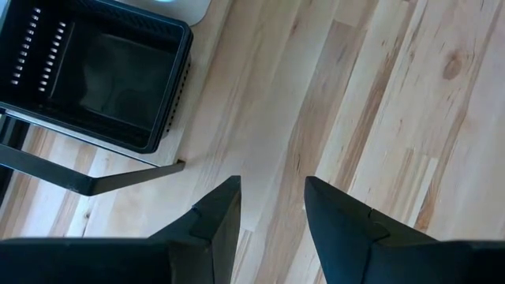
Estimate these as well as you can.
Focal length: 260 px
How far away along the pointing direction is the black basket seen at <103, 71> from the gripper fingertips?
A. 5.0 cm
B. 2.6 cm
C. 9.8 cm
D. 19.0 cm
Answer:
D
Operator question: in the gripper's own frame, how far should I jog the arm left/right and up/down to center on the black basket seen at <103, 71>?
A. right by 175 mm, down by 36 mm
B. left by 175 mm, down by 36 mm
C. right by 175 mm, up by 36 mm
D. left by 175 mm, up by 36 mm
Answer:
D
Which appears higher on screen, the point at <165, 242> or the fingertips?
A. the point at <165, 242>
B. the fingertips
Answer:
B
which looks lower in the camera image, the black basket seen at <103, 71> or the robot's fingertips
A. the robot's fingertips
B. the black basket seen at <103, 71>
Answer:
A
